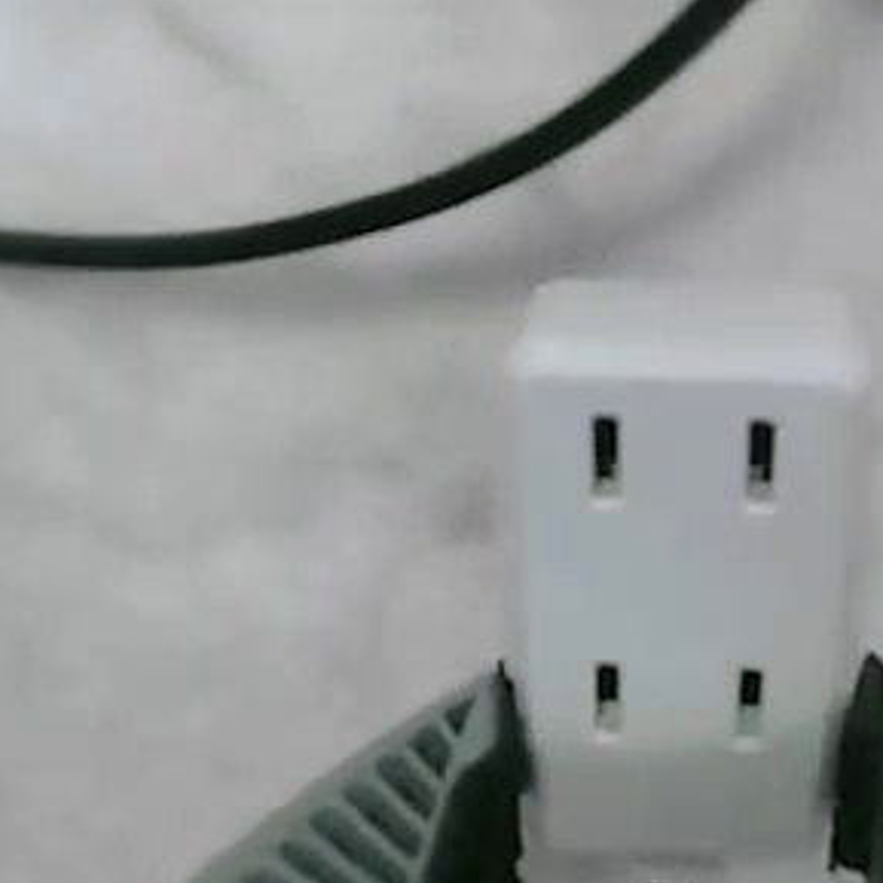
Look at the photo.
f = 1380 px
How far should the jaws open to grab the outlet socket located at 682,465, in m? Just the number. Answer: 0.026
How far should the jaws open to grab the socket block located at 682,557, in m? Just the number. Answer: 0.026
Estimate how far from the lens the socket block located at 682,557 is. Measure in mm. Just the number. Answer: 106
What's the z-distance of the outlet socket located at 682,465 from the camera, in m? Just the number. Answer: 0.103
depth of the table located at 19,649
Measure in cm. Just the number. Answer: 15.0
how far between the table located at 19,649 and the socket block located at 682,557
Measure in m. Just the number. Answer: 0.084
